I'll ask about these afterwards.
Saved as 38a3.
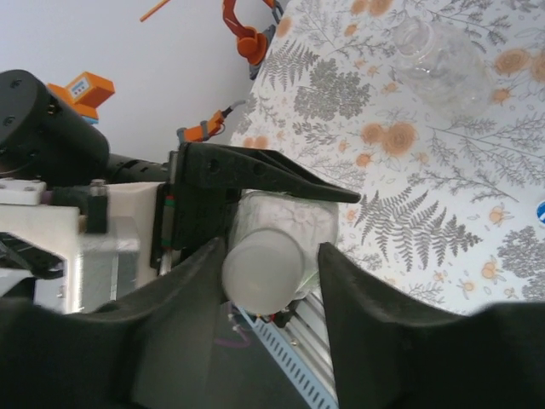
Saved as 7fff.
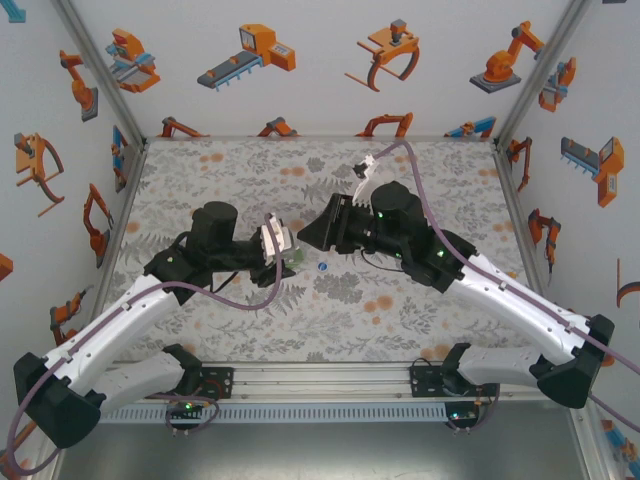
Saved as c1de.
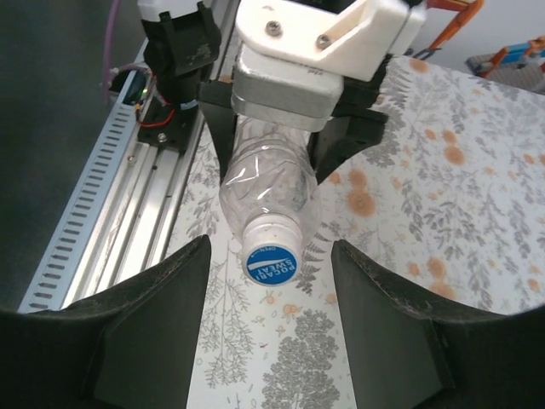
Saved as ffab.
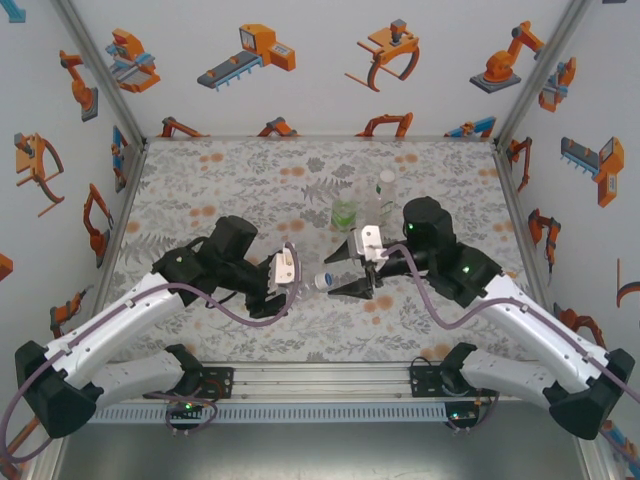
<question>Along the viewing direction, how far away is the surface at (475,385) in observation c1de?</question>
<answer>50 mm.</answer>
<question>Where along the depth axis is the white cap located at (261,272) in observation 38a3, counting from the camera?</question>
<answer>136 mm.</answer>
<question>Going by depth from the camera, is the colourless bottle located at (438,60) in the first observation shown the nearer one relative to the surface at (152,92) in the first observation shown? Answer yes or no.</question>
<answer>Yes.</answer>
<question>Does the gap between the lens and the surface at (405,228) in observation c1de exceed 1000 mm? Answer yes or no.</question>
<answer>No.</answer>
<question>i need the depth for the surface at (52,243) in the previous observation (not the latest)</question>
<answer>395 mm.</answer>
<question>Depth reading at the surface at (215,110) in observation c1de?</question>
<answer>189 mm.</answer>
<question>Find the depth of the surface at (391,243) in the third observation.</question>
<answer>486 mm.</answer>
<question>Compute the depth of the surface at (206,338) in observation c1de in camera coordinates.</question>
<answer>383 mm.</answer>
